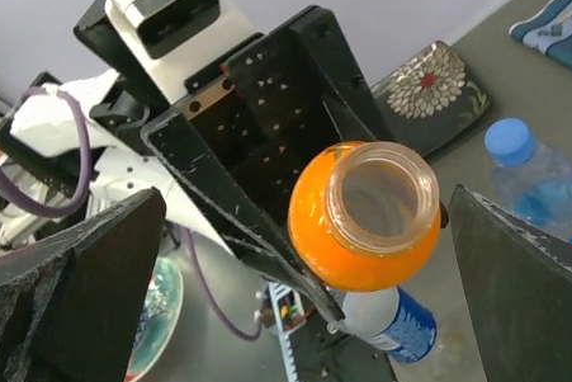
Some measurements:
Reading across the image the way English is read, which one comes earlier, the short orange bottle at (365, 199) or the large bottle at (538, 184)?
the short orange bottle

Pulled directly away from the camera, would the short orange bottle at (365, 199) lead the way ahead of the blue cap at (510, 140)?
no

A time-of-flight sensor at the camera times light round trips. Which gives the longer round trip: the short orange bottle at (365, 199) or the large bottle at (538, 184)?
the large bottle

Rotating the picture 90 degrees counterclockwise, which would sit farther right, the short orange bottle at (365, 199) or the blue cap at (510, 140)?
the short orange bottle

A person stands opposite the camera, facing it. Is 'reach right from the short orange bottle at (365, 199)' the right advice for getting the blue cap at (510, 140)?
no

Which side of the image centre is crowded by the blue cap at (510, 140), left or right?
right

